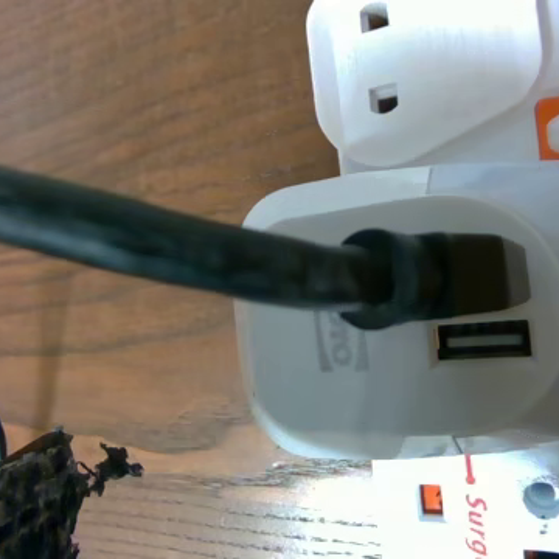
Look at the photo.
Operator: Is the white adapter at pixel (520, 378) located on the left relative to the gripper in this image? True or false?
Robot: False.
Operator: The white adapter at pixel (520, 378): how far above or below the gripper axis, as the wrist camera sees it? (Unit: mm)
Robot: up by 28
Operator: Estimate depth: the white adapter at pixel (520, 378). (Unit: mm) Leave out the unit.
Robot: 73
